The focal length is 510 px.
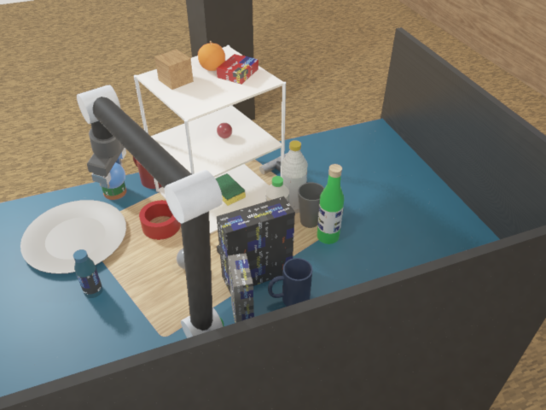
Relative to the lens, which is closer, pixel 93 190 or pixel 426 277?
pixel 426 277

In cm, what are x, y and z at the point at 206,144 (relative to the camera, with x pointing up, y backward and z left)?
(15.9, -135.7, 17.5)

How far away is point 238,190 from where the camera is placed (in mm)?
1457

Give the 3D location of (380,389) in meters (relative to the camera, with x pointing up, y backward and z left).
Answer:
(-0.438, -1.218, -0.256)

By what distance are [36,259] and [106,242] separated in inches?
6.76

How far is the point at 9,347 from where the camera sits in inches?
44.21

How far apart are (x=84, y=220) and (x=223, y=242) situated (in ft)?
1.598

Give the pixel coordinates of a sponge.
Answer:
(230,190)

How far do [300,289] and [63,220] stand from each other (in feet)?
2.296

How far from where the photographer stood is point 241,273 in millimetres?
1054

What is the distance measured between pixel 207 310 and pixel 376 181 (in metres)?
0.816

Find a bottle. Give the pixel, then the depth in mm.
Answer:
(294, 172), 1340 mm

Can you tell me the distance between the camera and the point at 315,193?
1.384m

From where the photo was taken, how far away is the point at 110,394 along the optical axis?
82.4cm

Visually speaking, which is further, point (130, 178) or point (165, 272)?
point (130, 178)

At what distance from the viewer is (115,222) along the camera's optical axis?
1391 millimetres

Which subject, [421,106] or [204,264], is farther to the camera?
[421,106]

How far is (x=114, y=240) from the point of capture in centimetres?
134.2

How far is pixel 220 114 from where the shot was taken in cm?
146.6
